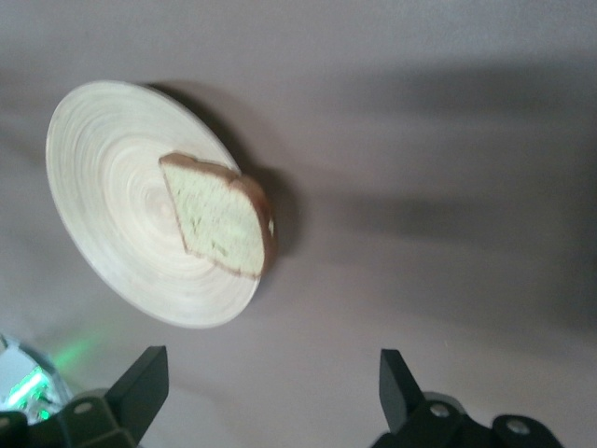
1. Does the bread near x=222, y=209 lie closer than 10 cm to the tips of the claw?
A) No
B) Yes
A
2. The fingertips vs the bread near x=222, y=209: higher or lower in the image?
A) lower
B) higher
A
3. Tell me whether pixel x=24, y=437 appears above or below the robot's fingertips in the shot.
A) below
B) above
A
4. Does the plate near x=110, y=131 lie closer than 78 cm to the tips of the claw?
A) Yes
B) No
A
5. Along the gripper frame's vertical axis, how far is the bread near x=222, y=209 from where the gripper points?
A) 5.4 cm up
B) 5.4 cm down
A
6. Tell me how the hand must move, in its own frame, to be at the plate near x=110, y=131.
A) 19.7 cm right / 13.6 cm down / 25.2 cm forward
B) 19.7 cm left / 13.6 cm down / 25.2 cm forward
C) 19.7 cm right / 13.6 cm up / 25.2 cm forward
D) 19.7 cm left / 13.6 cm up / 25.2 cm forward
D
